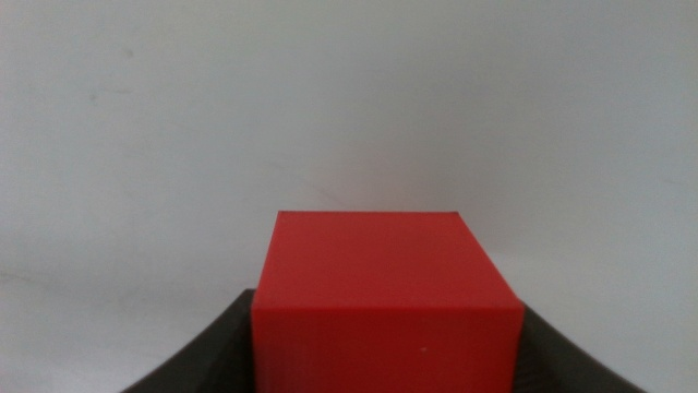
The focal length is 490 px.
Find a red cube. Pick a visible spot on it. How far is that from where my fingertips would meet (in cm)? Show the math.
Where the fingertips would meet: pixel (372, 332), depth ≈ 11.9 cm
Red cube: pixel (388, 307), depth ≈ 8.9 cm
Ahead = object depth - fingertip depth = 8.9 - 11.9 = -3.0 cm
Right of the fingertips ≈ 0.1 cm
Down from the fingertips ≈ -1.3 cm
Total distance = √(ahead² + right² + down²) = √((-3.0)² + 0.1² + (-1.3)²) = 3.3 cm
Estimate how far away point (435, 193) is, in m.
0.166
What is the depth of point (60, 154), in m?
0.164
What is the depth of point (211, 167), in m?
0.164
